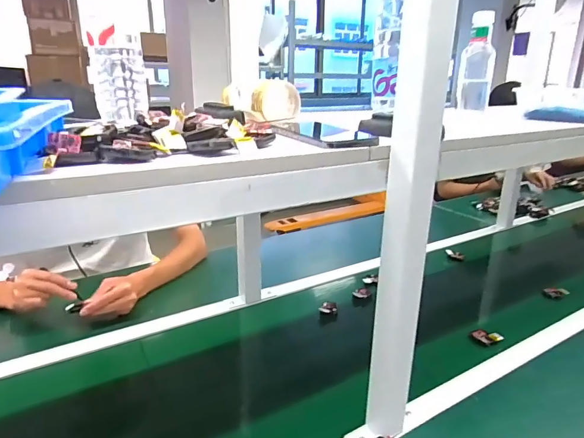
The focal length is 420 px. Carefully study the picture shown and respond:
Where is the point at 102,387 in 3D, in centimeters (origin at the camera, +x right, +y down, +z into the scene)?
(-51.2, 45.6, 113.8)

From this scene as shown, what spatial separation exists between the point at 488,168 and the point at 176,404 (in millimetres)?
1099

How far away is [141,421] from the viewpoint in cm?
116.8

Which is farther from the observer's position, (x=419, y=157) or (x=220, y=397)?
(x=220, y=397)

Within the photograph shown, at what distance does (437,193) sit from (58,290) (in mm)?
1549

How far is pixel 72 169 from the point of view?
333 mm

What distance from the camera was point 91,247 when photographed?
1095mm

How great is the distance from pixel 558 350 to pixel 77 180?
912 mm

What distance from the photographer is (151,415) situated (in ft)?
3.869

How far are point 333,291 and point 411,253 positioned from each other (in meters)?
0.493

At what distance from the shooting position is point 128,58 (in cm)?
57.3

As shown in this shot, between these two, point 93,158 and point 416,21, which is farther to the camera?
point 416,21

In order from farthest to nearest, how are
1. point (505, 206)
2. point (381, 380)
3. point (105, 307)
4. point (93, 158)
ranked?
point (505, 206) > point (105, 307) > point (381, 380) > point (93, 158)

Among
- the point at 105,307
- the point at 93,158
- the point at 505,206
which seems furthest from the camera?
the point at 505,206

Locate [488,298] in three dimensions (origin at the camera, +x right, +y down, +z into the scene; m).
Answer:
(0.636, 0.257, 1.347)

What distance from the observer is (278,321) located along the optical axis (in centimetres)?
94.5

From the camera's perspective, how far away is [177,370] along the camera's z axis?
1.206 meters

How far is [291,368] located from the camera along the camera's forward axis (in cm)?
96.3

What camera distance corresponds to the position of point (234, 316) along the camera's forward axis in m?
0.964

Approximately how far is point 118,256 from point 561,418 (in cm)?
105.2

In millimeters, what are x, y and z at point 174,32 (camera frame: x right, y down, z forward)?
(-742, -1176, 2642)

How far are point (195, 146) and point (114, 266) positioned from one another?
0.873 meters
